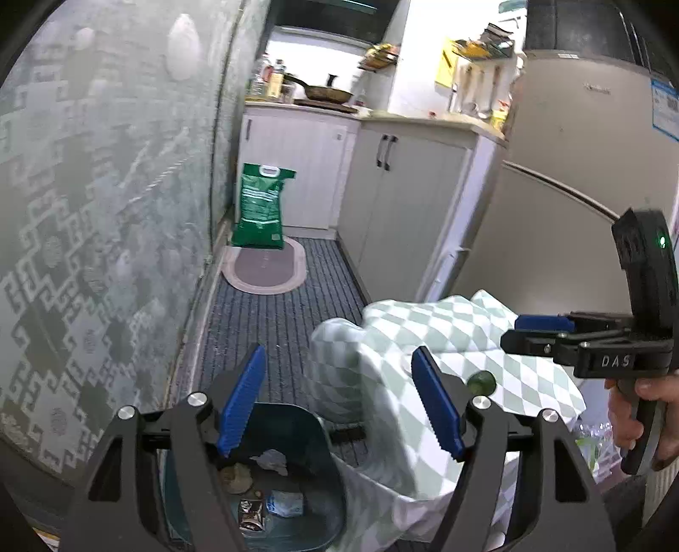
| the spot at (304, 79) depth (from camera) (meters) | 1.329 |
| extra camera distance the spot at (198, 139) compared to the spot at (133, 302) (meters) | 0.221 |
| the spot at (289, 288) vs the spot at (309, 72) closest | spot at (289, 288) |
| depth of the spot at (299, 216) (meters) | 1.415 |
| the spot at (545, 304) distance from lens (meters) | 0.364 |
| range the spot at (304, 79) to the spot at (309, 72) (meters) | 0.059 |
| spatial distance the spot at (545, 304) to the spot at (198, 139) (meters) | 0.870 |
